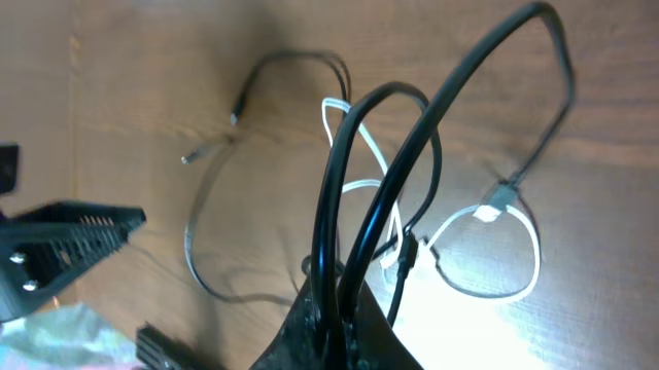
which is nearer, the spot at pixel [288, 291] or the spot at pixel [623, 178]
spot at pixel [623, 178]
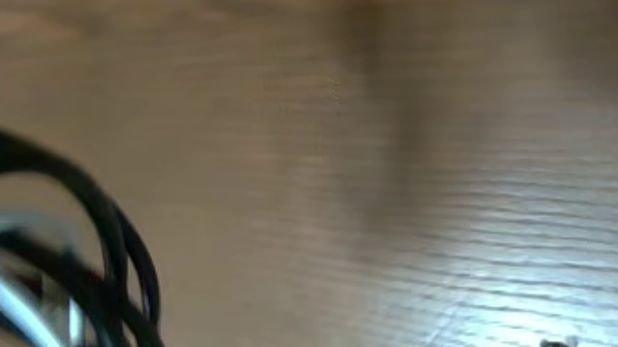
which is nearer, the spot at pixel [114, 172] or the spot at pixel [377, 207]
spot at pixel [377, 207]
